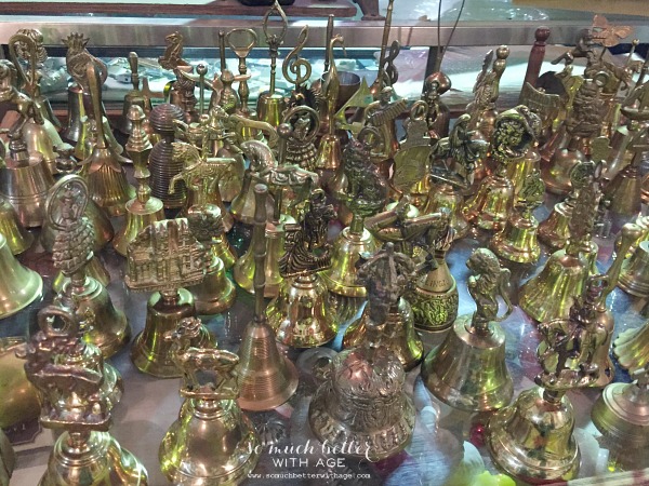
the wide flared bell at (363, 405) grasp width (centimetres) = 6
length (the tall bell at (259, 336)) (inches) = 5
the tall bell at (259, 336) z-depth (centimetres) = 53
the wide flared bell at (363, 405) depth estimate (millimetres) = 505
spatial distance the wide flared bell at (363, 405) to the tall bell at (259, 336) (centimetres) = 7
